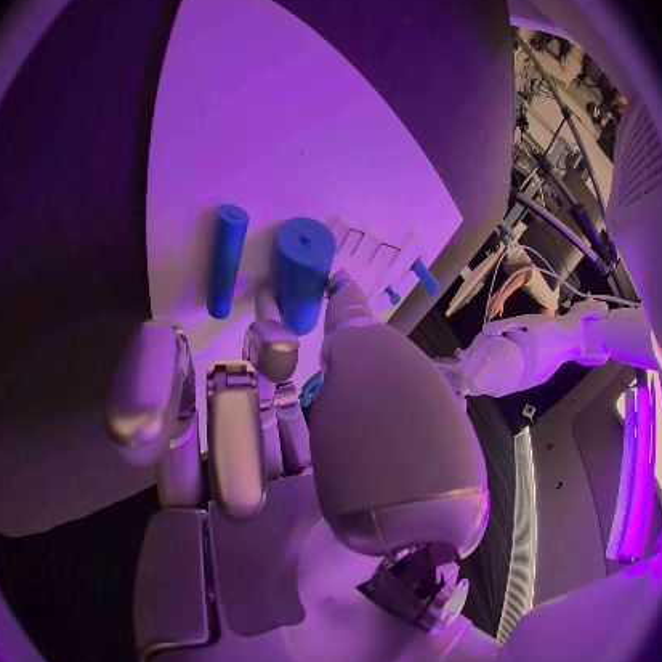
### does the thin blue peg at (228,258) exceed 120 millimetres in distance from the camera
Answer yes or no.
no

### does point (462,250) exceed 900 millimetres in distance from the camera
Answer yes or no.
no

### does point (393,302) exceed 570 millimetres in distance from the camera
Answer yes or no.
no

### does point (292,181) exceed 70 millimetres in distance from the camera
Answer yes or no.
yes

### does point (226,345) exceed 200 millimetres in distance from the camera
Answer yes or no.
no

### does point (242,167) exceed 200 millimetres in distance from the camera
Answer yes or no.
no

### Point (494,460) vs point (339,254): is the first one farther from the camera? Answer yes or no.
yes

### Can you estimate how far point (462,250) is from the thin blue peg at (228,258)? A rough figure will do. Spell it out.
five hundred twenty millimetres

